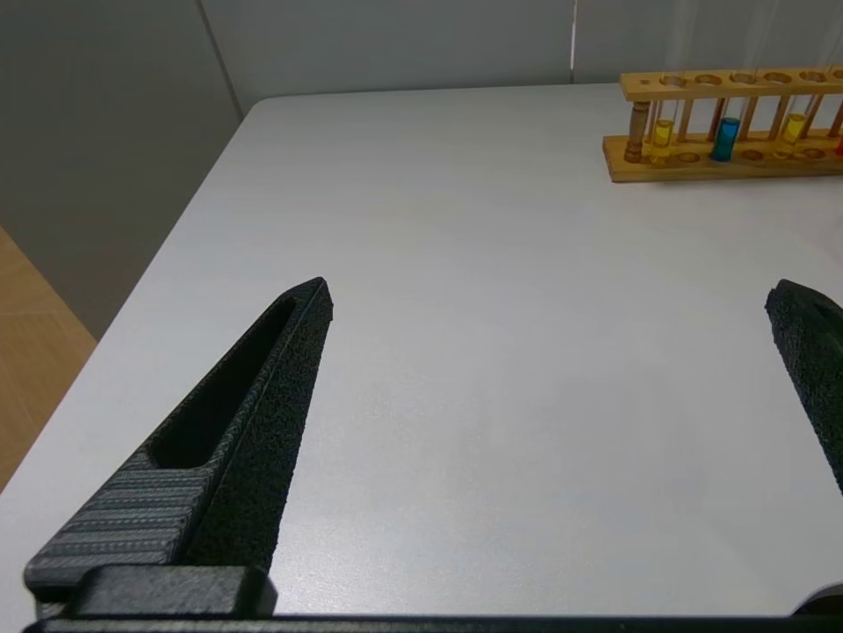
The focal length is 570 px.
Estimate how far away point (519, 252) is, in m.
0.448
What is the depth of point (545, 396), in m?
0.350
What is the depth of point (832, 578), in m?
0.269
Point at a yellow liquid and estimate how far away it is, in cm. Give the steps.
Pixel: (663, 126)
Edge pixels: (656, 165), (662, 118)
Apparent span = √((662 - 656)² + (165 - 118)²) = 47 px
Actual span ≈ 4.5 cm
Depth = focal length · actual span / apparent span = 570 · 4.5 / 47 = 54.6 cm
